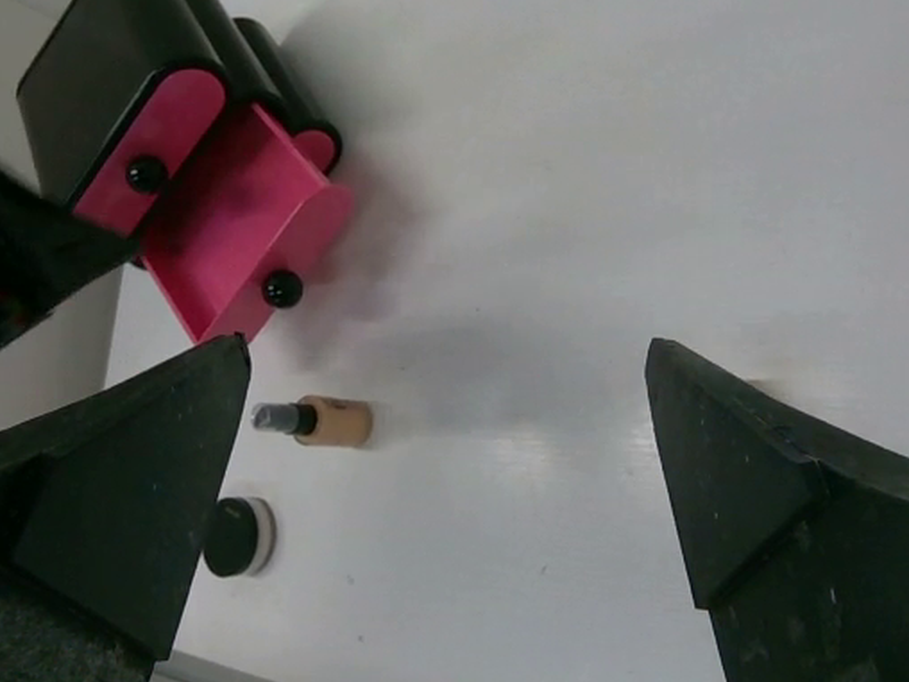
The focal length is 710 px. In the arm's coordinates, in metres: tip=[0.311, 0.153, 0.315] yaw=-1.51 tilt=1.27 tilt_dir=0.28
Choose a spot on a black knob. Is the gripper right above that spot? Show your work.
Black knob: pixel (281, 287)
Spot straight below the gripper: (784, 447)
Error right in the image ≈ -0.312 m
Error up in the image ≈ 0.121 m
Image right, in the arm's axes = (cos(yaw), sin(yaw)) = (cos(-1.51), sin(-1.51)) = (0.061, -0.998)
Image up, in the arm's axes = (-sin(yaw), cos(yaw)) = (0.998, 0.061)
Move = error right · image right + error up · image up = -0.312 · (0.061, -0.998) + 0.121 · (0.998, 0.061) = (0.102, 0.319) m
New position = tip + move = (0.311, 0.153) + (0.102, 0.319) = (0.413, 0.472) m
Distance to move = √(0.102² + 0.319²) = 0.335 m
Lined up (within 0.02 m)? 0.335 ≥ 0.02, so no
